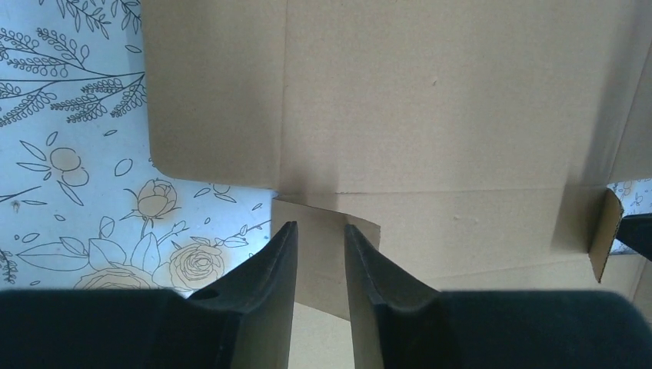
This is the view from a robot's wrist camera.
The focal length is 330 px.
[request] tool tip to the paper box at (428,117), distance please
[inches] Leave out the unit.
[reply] 3.6
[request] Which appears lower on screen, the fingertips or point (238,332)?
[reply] point (238,332)
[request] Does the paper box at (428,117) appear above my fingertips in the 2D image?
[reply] yes
